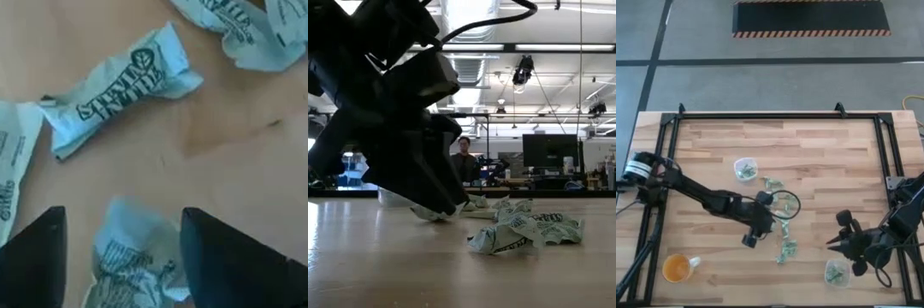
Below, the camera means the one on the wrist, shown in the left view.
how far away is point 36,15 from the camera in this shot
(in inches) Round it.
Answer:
6 in
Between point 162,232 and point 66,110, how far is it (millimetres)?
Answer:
48 mm
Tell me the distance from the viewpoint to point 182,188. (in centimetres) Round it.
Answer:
13 cm
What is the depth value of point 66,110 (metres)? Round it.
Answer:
0.12 m
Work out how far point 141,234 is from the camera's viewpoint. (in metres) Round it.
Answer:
0.10 m
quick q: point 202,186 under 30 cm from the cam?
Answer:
yes
